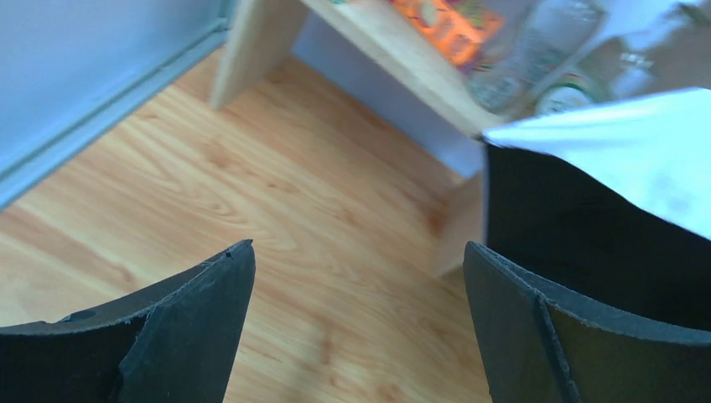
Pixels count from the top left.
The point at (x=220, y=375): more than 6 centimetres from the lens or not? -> yes
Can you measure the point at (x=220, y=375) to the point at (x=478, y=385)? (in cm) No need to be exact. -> Just about 45 centimetres.
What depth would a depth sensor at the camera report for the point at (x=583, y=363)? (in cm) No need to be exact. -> It's about 7 centimetres away.
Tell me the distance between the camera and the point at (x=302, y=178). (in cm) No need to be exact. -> That's 50 centimetres.
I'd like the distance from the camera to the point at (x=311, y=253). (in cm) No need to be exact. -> Depth: 45 centimetres.
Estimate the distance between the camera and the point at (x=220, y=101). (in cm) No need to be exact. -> Looks like 47 centimetres.
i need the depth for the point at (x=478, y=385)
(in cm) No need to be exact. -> That's 47 centimetres.
